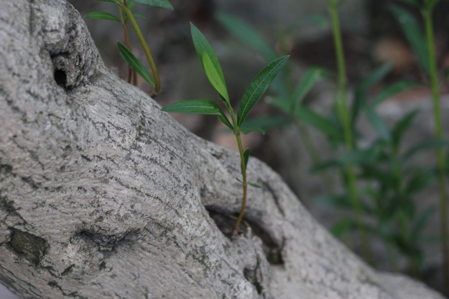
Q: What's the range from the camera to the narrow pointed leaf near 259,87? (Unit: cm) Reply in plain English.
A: In camera coordinates, the narrow pointed leaf near 259,87 has a depth of 39 cm.
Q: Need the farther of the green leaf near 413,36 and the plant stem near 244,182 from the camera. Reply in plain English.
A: Looking at the green leaf near 413,36 and the plant stem near 244,182, the one further back is the green leaf.
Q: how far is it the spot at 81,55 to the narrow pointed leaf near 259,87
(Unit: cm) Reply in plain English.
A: Taking depth into account, the spot at 81,55 and the narrow pointed leaf near 259,87 are 10 cm apart.
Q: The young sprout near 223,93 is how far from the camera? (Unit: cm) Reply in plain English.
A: Measured from the camera, the young sprout near 223,93 is 38 cm away.
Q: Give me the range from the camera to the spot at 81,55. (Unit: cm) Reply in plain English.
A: The camera sees the spot at 81,55 at a depth of 37 cm.
